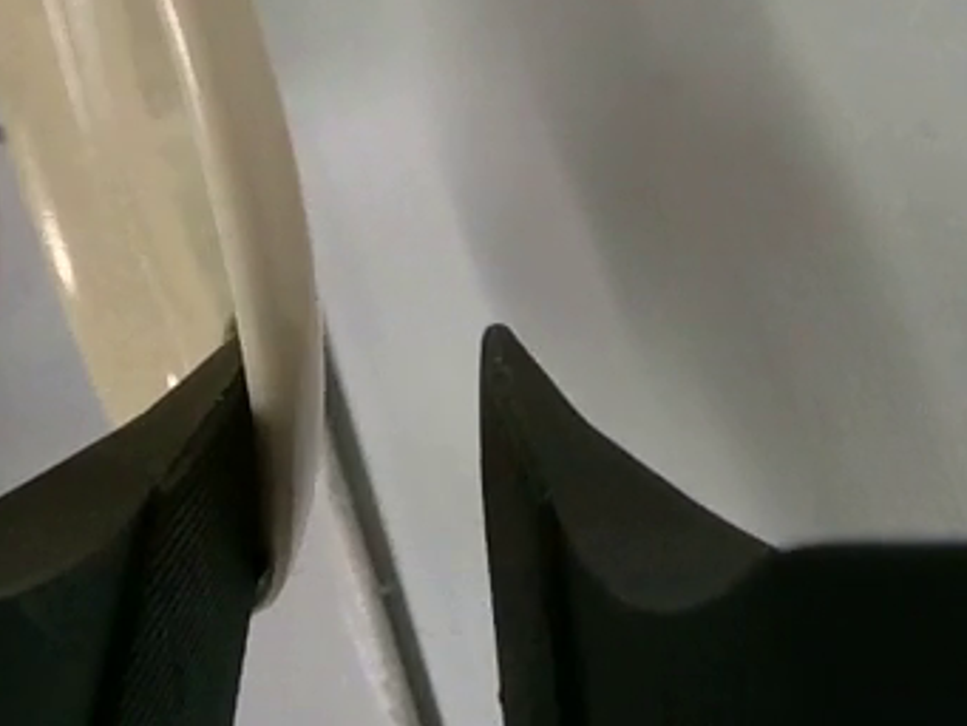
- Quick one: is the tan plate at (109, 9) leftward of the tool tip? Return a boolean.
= True
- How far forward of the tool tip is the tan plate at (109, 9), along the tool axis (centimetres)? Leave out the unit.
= 7.0
